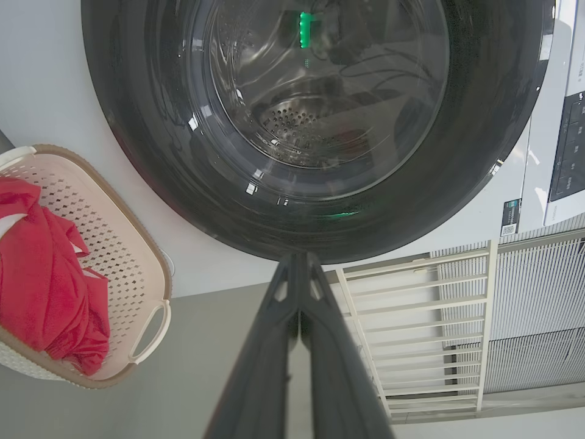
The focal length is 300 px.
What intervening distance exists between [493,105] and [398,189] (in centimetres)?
14.0

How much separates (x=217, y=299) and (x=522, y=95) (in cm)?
82.6

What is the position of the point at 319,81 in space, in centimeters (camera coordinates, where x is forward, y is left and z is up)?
(37.3, -3.5, 17.5)

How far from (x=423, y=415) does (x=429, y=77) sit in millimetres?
2622

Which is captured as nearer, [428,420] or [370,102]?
[370,102]

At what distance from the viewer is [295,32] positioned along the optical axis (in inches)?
13.65

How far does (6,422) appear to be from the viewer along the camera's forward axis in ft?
1.156

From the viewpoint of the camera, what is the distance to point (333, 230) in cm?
42.8

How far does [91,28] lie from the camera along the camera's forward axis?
11.80 inches

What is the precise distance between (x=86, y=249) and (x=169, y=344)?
1.018 ft

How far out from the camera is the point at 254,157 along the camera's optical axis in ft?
1.416

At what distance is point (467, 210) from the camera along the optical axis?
42.9cm

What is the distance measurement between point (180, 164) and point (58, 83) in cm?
18.3

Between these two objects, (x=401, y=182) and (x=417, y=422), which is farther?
(x=417, y=422)

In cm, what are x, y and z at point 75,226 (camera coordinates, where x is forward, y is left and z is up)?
(44.9, 32.5, -1.1)

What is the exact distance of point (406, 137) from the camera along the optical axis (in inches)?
14.48

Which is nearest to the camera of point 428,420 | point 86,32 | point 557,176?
point 86,32

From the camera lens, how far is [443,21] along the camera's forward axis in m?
0.295

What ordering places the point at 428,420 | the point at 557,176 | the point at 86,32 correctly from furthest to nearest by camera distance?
the point at 428,420 > the point at 557,176 > the point at 86,32

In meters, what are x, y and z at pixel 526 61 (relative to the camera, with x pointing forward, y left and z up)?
(0.276, -0.230, 0.154)

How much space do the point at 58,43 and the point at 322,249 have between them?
0.418 meters

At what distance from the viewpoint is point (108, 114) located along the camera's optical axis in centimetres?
35.2

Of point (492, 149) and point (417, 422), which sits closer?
point (492, 149)
